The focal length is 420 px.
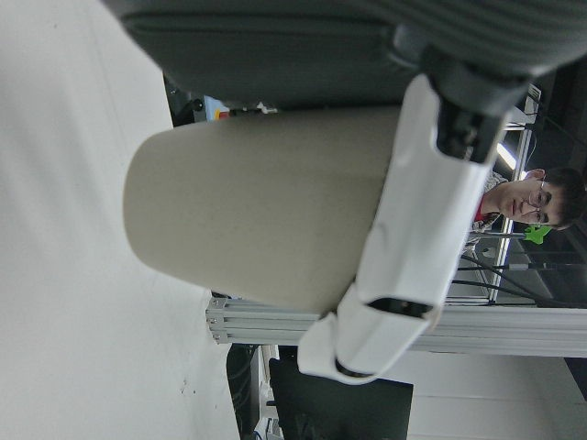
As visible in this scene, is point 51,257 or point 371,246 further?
point 51,257

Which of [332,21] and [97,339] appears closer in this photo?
[332,21]

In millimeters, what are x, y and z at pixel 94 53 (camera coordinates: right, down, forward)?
(-167, -137, 352)

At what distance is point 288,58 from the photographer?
8.2 centimetres

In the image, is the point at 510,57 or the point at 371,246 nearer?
the point at 510,57

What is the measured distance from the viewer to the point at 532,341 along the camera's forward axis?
523 millimetres

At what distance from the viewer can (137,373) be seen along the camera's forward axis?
421 millimetres

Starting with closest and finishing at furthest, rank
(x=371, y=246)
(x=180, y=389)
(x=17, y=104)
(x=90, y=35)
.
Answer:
1. (x=371, y=246)
2. (x=17, y=104)
3. (x=90, y=35)
4. (x=180, y=389)

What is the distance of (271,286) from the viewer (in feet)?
0.364

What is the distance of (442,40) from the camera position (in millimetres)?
62

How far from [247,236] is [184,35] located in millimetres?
50

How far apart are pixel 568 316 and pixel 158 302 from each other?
0.489 meters

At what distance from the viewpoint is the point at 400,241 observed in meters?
0.081

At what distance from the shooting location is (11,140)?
0.879 feet

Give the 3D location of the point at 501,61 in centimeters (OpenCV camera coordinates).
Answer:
(3.0, -2.3, 6.2)

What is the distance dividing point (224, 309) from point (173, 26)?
1.840 ft

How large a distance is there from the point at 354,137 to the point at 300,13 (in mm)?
37

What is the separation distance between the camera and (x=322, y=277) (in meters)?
0.104

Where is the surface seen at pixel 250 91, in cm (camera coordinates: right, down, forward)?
(-1.0, -2.9, 9.6)

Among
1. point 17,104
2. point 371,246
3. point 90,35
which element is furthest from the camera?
point 90,35

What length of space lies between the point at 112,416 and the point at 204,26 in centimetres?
39.7

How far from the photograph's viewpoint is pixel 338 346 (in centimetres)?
10.3

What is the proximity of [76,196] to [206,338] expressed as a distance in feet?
1.115
